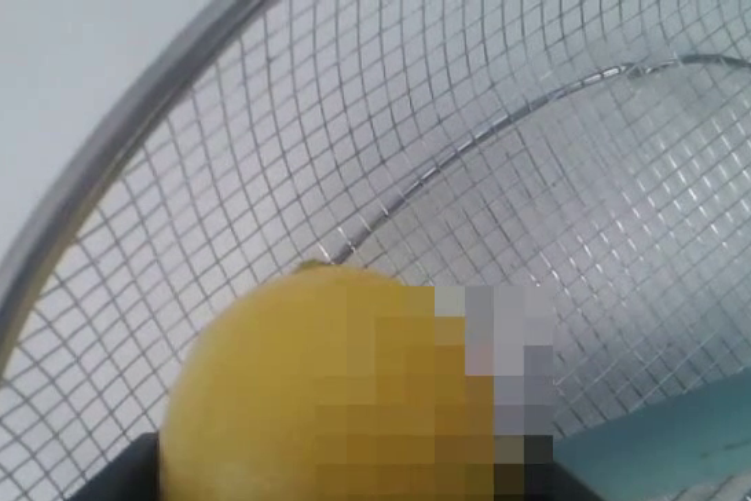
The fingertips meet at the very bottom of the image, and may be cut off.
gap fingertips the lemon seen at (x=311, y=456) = 3.2 cm
